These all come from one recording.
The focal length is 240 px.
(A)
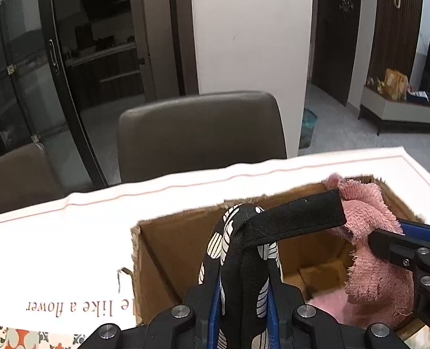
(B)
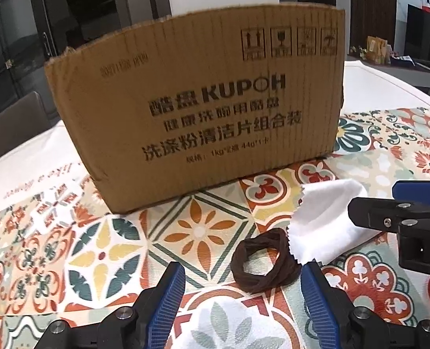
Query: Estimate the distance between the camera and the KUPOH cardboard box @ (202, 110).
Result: 17 centimetres.
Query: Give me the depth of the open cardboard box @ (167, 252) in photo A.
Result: 20 centimetres.
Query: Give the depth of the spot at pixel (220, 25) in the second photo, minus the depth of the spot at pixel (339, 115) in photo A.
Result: -217 centimetres.
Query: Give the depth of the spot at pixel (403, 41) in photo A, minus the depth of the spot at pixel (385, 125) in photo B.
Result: 138 centimetres.
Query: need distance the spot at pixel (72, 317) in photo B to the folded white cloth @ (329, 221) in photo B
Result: 21 centimetres.
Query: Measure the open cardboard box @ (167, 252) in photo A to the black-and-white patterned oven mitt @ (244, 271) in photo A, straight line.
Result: 13 centimetres.
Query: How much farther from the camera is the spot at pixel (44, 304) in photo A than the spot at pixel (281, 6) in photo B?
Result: 13 centimetres.
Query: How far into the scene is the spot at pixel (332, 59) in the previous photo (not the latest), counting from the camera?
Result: 256 centimetres.
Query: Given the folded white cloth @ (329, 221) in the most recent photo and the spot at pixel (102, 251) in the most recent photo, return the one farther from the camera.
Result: The spot at pixel (102, 251) in the most recent photo.
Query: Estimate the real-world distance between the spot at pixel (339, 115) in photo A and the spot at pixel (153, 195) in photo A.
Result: 246 centimetres.
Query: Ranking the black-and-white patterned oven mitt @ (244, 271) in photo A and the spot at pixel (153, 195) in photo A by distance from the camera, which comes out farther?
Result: The spot at pixel (153, 195) in photo A.
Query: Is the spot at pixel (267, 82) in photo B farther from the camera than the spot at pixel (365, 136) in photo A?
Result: No.
